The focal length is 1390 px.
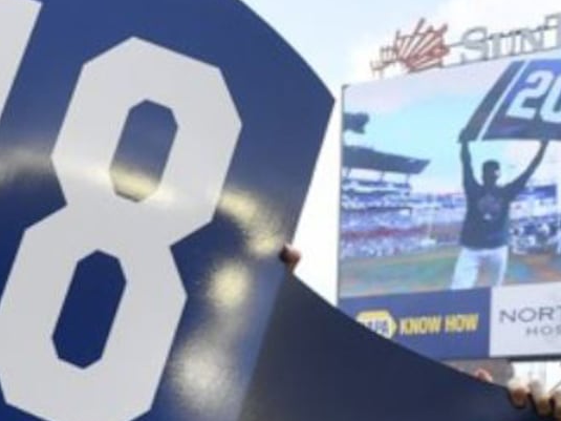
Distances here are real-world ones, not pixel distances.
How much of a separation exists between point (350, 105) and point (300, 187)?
53001 millimetres

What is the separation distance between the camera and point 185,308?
3.22 metres

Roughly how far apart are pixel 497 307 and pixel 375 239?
18.0 ft

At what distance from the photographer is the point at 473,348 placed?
52066 mm

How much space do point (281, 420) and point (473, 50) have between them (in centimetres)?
5543

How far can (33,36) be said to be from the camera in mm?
3342

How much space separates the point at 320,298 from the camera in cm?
323

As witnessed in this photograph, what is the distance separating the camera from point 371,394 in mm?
3088

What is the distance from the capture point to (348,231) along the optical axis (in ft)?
180

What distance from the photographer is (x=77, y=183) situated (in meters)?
3.28

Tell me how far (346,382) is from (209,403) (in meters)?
0.31

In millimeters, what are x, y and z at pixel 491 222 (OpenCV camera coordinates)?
(7462, 461, 52256)

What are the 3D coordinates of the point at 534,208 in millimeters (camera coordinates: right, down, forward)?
(8832, -23, 51629)

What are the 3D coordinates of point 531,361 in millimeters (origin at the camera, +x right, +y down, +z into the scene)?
(8974, 5539, 52654)

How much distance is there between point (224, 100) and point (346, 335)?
651mm

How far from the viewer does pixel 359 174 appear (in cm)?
5536

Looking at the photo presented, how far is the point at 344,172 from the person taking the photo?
5591 centimetres
